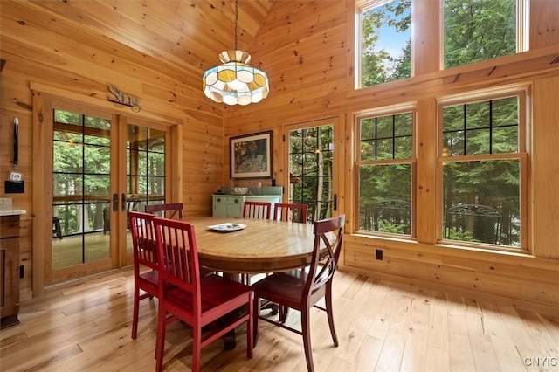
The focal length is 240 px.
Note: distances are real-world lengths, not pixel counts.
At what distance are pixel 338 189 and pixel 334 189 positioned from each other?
2.8 inches

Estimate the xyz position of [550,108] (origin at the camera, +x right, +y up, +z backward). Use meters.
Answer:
(2.51, 0.71, -2.19)

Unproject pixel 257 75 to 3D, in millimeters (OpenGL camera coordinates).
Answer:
(-188, 933, -2004)

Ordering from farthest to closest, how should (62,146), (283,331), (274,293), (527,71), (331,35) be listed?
(331,35) → (62,146) → (527,71) → (283,331) → (274,293)

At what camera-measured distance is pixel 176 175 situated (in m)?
3.77

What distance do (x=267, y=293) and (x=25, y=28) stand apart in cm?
343

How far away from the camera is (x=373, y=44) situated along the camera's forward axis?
323 centimetres

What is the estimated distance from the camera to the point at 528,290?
224 centimetres

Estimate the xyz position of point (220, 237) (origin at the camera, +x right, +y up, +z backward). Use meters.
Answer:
(-0.43, -0.37, -1.73)

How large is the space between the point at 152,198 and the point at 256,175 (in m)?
1.65

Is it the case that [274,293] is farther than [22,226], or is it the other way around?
[22,226]

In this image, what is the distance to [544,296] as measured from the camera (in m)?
2.18

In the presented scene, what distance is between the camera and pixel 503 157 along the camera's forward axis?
2.41m

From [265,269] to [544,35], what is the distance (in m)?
3.32

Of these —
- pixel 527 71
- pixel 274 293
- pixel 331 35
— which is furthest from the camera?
pixel 331 35

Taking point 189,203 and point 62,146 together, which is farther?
point 189,203

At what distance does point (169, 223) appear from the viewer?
1.36 metres

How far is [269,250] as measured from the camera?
4.65 feet

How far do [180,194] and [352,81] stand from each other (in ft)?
9.97

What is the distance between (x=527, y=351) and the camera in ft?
5.47

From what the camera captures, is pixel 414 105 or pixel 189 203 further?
pixel 189 203

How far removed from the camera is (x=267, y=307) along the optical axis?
2176 mm

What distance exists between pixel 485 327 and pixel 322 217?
2004mm
